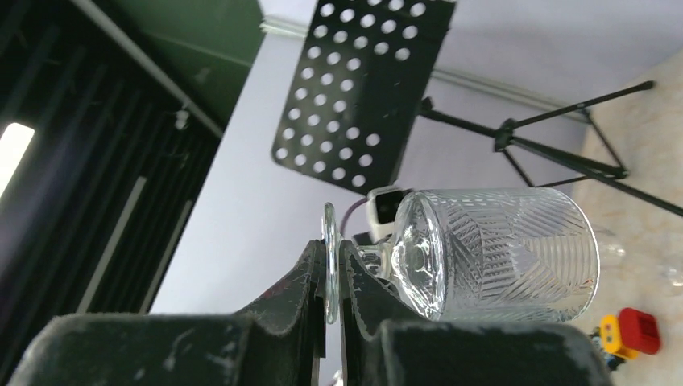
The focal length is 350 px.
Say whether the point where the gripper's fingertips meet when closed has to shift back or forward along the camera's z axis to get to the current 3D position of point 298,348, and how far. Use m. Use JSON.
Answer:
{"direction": "back", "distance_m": 0.103}

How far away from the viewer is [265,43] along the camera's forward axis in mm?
1010

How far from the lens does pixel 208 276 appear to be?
3.002 ft

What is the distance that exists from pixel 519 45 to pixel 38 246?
228.1cm

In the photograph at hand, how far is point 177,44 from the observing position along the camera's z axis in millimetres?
1695

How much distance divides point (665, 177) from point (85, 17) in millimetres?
2155

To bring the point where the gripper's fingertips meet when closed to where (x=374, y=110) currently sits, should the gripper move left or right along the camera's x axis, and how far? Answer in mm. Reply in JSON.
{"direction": "right", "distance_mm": 69}

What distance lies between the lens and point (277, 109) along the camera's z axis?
0.971 m

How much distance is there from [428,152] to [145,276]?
2.653 meters

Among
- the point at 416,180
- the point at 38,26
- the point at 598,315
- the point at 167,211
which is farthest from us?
the point at 167,211

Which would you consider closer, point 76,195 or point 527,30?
point 527,30

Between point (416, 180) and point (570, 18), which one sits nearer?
point (570, 18)

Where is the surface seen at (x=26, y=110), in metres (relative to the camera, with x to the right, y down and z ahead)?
(-1.420, -0.382, 1.549)

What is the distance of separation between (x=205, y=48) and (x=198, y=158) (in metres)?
1.453

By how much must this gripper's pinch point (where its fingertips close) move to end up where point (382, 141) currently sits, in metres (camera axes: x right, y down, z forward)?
(0.084, -0.125, 0.530)

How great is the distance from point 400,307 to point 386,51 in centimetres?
66.6

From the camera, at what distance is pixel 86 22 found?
5.281ft

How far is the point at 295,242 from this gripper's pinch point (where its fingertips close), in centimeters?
77.4

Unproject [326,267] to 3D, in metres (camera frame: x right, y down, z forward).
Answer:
(-0.005, 0.023, 0.110)

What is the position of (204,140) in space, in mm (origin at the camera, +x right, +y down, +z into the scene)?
(-1149, -461, 2900)

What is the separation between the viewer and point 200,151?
2918 mm

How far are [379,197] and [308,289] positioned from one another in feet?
1.159

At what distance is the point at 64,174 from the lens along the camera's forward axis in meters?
1.832

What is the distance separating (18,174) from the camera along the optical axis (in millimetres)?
1606

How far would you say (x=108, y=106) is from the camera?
1.921 meters

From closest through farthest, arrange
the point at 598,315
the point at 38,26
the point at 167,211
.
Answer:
the point at 598,315 < the point at 38,26 < the point at 167,211

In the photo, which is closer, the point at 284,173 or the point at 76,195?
the point at 284,173
